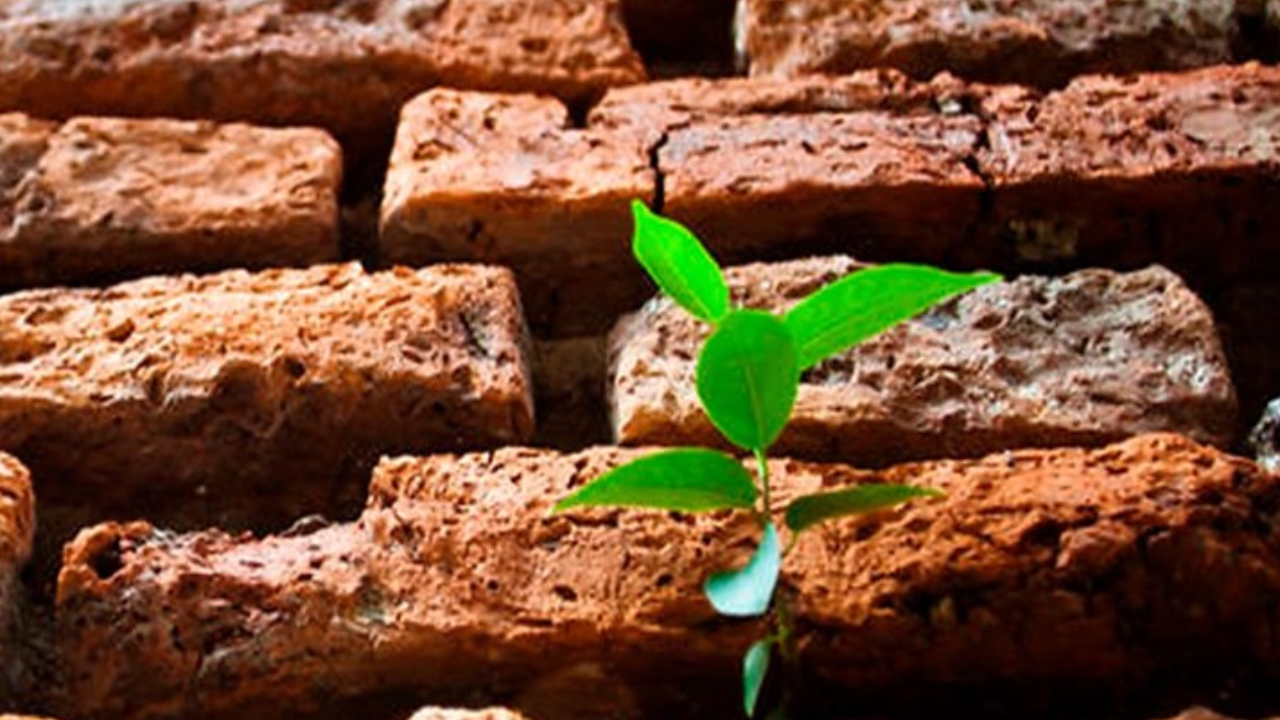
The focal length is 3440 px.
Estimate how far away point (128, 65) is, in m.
0.785
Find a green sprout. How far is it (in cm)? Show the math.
Position in the image: (754, 424)
Opposite edges: (751, 719), (772, 315)
Size in the image = √((772 − 751)² + (719 − 315)²) = 405 px
Actual size ≈ 7.1 cm
Distance from the camera = focal length × actual size / size in the image = 3440 × 7.1 / 405 = 60.3 cm
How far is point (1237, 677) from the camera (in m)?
0.618
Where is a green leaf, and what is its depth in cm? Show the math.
Position in the image: (871, 304)
Opposite edges: (796, 334), (999, 275)
Size in the image = √((999 − 796)² + (334 − 275)²) = 211 px
Actual size ≈ 3.7 cm
Distance from the camera = focal length × actual size / size in the image = 3440 × 3.7 / 211 = 60.3 cm
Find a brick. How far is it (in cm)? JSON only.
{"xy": [641, 620], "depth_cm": 63.0}
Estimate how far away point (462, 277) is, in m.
0.706
